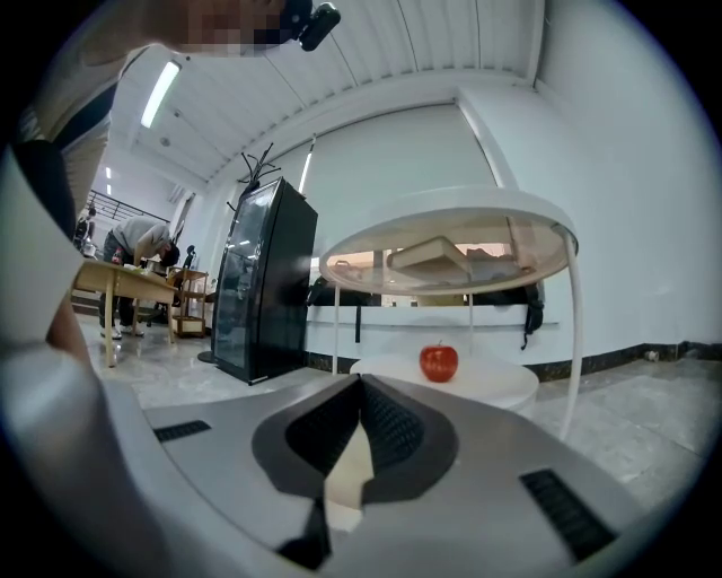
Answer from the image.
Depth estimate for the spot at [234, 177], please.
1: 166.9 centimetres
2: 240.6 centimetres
2: 240.6 centimetres
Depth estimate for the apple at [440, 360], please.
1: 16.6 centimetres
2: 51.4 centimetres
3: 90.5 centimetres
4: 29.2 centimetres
4: 29.2 centimetres
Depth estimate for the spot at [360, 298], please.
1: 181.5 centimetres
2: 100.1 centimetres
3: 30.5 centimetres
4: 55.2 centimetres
2: 100.1 centimetres
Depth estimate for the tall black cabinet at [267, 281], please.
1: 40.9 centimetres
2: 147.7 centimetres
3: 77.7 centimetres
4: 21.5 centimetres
3: 77.7 centimetres
